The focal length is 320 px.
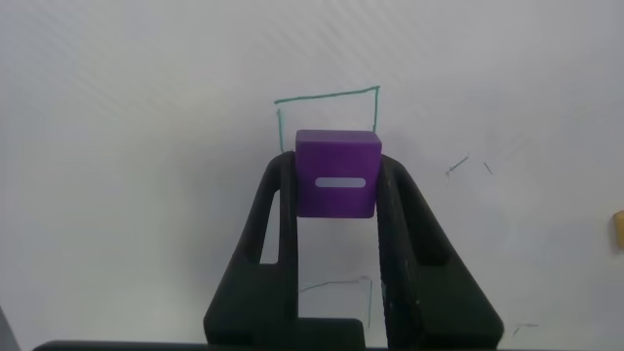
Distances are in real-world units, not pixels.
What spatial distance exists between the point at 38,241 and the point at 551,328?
331 mm

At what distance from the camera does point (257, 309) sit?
0.07 m

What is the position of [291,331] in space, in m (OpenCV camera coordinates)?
(-0.004, 0.030, 0.061)

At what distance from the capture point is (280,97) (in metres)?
0.14

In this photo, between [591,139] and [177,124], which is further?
[591,139]

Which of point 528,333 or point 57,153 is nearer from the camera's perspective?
point 57,153

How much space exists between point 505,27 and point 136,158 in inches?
6.85

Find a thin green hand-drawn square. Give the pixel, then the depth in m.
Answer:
(328, 97), 0.142 m

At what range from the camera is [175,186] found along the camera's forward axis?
6.07 inches

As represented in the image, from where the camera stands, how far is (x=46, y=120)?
13.6 cm

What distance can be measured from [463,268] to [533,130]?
120 millimetres

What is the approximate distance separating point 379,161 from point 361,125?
4.3 centimetres

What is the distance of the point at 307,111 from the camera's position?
144 millimetres

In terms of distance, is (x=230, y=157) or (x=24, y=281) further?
(x=24, y=281)

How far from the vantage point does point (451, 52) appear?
0.451 feet

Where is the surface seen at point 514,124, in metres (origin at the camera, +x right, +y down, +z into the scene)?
(0.101, -0.027, 0.155)

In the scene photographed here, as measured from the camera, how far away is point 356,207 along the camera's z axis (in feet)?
0.38

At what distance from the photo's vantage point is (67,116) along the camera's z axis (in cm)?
13.6
